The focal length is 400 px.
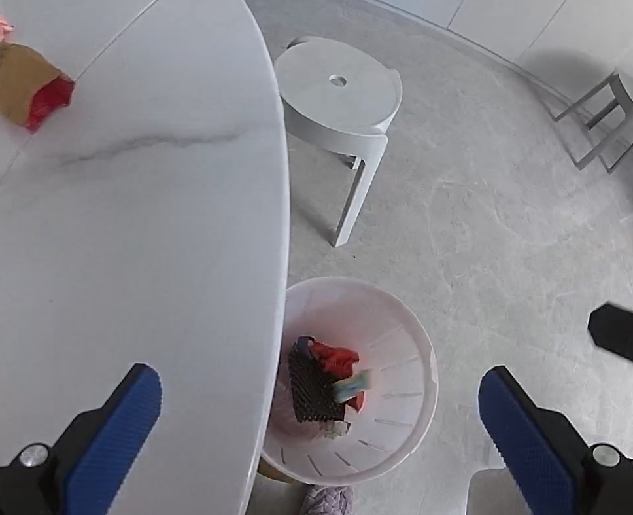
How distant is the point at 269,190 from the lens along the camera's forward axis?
0.265 meters

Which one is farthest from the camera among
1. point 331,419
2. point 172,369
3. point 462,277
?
point 462,277

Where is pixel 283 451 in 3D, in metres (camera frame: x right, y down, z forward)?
(-0.044, 0.255, 0.486)

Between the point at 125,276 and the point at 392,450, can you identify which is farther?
the point at 392,450

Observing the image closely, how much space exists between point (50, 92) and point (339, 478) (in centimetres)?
47.3

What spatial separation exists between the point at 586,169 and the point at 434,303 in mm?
1161

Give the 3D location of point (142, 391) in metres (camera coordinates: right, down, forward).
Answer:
(-0.048, 0.037, 0.099)

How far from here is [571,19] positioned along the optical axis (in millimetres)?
1298

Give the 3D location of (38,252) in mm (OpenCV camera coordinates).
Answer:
(-178, -4, 213)

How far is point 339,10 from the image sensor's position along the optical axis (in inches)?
61.51

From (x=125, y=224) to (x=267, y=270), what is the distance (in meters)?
0.096

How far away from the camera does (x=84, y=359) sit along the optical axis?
19.8cm

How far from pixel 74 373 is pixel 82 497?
0.160 meters

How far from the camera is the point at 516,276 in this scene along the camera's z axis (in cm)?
120.2

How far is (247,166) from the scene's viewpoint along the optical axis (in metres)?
0.269

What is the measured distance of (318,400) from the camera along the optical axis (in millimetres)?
596

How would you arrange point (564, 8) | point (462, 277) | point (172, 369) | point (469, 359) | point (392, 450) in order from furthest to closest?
point (564, 8) > point (462, 277) > point (469, 359) > point (392, 450) > point (172, 369)

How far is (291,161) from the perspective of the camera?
1.180 m

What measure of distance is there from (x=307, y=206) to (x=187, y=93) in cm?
85.4

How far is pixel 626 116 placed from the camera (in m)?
1.224

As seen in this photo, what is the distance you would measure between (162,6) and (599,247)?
1699 mm

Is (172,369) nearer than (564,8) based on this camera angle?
Yes

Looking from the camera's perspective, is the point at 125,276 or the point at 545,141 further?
the point at 545,141
